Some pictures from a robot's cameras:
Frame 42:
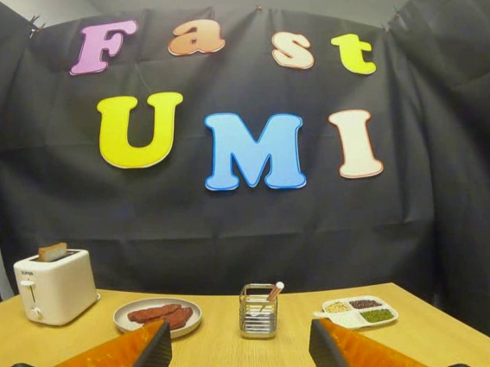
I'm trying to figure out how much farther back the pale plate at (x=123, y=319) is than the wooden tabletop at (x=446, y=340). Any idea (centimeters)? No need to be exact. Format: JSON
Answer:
{"value_cm": 17}
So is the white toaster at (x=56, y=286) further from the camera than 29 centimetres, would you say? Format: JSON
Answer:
{"value": true}
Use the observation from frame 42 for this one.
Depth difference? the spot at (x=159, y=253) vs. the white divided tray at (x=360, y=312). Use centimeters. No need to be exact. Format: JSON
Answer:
{"value_cm": 34}
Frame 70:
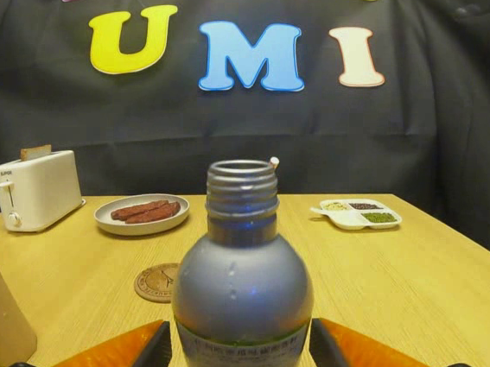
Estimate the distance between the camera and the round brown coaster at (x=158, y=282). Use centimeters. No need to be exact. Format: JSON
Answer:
{"value_cm": 32}
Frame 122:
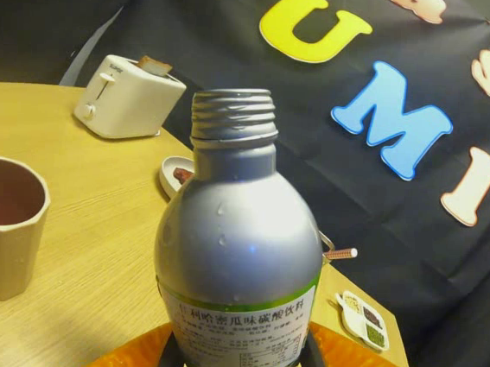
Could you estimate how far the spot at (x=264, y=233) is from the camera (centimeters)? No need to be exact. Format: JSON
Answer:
{"value_cm": 8}
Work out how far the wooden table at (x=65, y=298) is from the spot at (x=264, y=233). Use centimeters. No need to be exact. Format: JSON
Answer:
{"value_cm": 23}
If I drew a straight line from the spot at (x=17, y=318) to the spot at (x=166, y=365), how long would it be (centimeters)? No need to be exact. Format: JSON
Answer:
{"value_cm": 17}
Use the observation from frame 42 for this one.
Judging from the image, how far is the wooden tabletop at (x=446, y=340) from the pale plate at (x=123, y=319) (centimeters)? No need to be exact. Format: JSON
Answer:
{"value_cm": 67}
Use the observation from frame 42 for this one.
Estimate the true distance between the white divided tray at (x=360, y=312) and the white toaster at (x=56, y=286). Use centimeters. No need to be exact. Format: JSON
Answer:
{"value_cm": 69}
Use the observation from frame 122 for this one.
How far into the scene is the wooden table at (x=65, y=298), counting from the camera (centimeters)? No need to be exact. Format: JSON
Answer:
{"value_cm": 20}
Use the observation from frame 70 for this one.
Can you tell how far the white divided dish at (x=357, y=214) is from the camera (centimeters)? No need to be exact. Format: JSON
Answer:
{"value_cm": 53}
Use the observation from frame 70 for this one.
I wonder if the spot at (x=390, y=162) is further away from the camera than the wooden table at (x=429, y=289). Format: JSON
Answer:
{"value": true}
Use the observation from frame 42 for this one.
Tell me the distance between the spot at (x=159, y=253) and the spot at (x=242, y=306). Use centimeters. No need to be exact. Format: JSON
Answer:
{"value_cm": 43}
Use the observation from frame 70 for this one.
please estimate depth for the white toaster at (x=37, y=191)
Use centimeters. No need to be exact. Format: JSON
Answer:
{"value_cm": 50}
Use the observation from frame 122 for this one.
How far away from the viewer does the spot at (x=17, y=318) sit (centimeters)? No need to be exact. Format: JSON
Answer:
{"value_cm": 14}
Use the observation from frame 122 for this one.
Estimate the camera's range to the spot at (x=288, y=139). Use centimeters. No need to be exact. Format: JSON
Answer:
{"value_cm": 79}
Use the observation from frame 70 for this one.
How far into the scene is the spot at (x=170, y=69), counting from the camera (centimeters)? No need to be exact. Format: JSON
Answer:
{"value_cm": 80}
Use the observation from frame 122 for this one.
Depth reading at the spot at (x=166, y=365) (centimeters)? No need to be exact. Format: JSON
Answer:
{"value_cm": 9}
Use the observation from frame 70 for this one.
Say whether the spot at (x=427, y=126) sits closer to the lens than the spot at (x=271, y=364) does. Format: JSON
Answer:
{"value": false}
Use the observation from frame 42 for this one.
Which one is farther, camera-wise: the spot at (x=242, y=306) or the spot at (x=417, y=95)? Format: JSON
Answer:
{"value": "spot at (x=417, y=95)"}
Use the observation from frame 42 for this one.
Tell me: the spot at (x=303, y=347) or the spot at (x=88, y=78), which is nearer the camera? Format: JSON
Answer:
{"value": "spot at (x=303, y=347)"}
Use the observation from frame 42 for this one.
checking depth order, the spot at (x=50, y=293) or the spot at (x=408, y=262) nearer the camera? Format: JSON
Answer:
{"value": "spot at (x=50, y=293)"}
